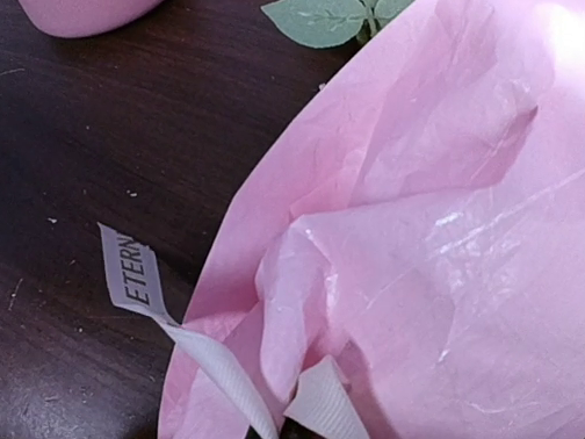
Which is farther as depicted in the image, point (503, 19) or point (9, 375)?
point (9, 375)

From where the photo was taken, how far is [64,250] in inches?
6.76

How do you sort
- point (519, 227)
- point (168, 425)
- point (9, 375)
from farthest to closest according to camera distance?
1. point (9, 375)
2. point (168, 425)
3. point (519, 227)

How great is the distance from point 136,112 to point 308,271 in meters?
0.156

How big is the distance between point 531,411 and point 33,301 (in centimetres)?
20.6

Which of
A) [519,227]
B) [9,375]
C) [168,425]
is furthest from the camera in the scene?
[9,375]

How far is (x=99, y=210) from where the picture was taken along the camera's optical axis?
0.586 feet

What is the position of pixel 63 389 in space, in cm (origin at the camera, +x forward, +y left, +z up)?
(15.0, 10.6, -7.9)

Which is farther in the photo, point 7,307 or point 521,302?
point 7,307

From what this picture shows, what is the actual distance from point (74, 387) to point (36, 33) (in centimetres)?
24.4

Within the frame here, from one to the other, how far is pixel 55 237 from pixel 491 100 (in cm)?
19.4

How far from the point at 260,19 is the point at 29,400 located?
0.247m

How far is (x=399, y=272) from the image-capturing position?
8.2 cm

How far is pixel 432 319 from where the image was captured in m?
0.080

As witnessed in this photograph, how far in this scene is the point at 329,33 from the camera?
147 millimetres

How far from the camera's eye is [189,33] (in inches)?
8.52

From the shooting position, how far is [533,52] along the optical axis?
78mm

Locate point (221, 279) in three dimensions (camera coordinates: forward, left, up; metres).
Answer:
(0.127, 0.023, -0.020)

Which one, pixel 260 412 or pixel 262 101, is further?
pixel 262 101

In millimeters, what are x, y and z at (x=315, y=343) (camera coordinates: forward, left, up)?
(88, -5, -28)

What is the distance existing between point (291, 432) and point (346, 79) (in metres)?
0.090

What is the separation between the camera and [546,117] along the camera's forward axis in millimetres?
74

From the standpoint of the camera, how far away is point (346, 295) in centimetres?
8.8
